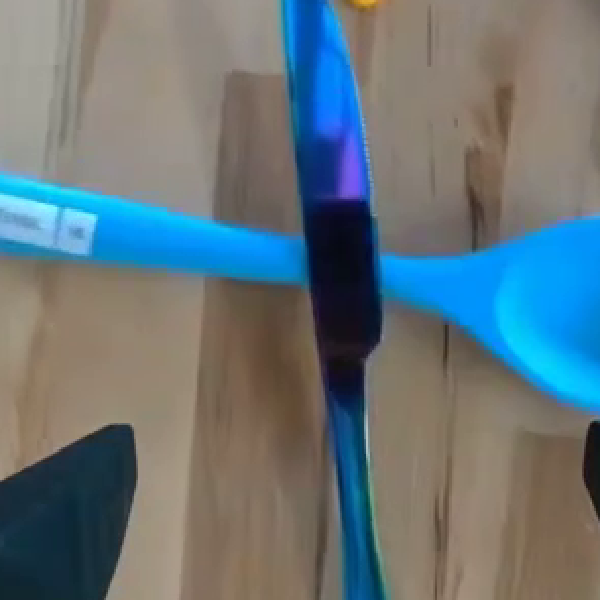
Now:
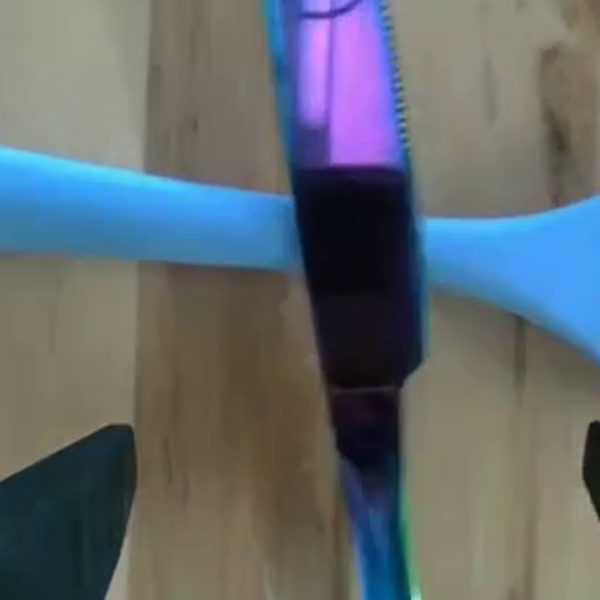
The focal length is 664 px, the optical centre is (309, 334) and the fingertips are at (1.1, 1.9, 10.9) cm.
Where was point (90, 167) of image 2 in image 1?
[183, 217]
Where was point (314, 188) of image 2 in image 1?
[315, 213]
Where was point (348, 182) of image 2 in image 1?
[336, 208]
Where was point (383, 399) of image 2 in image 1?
[355, 365]
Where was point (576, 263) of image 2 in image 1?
[484, 288]
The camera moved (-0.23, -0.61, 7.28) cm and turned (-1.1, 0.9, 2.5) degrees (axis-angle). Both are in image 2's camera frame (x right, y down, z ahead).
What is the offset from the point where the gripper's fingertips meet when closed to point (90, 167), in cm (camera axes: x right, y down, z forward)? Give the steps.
Same point in image 1: (183, 217)
Lens distortion: small
Corrected for the turn = (183, 217) rotated by (1.1, -0.9, -2.5) degrees = (166, 209)
Shift in x = 166 - 90 = 76 px
Pixels from centre = 166 - 309 = -143 px
Depth = (focal length × move right - pixels from centre × move ahead) / shift = (664 × (-0.23) - (-143) × 7.28) / 76 = (-152.72 - (-1041.04)) / 76 = 888.32 / 76 = 11.7 cm
Right of the camera = (x - centre x) × depth / focal length = (90 - 309) × 11.7 / 664 = -3.9 cm
Down from the camera = (y - centre y) × depth / focal length = (167 - 334) × 11.7 / 664 = -2.9 cm
Offset = (right, down, depth) - fingertips = (-3.9, -2.9, 11.7) - (1.1, 1.9, 10.9) = (-5.0, -4.8, 0.8) cm
Would closing now pinch that exact spot? no
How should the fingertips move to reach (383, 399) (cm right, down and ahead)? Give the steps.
Same point in image 1: (355, 365)
Lens distortion: small
Corrected for the turn = (355, 365) rotated by (1.1, -0.9, -2.5) degrees = (346, 350)
Shift in y = 350 - 399 = -49 px
Pixels from centre = 350 - 334 = 16 px
Depth = (focal length × move down - pixels from centre × move ahead) / shift = (664 × (-0.61) - 16 × 7.28) / (-49) = (-405.04 - 116.48) / (-49) = -521.52 / (-49) = 10.6 cm
Right of the camera = (x - centre x) × depth / focal length = (383 - 309) × 10.6 / 664 = 1.2 cm
Down from the camera = (y - centre y) × depth / focal length = (399 - 334) × 10.6 / 664 = 1.0 cm
Offset = (right, down, depth) - fingertips = (1.2, 1.0, 10.6) - (1.1, 1.9, 10.9) = (0.1, -0.9, -0.3) cm
Would closing now pinch that exact spot? yes
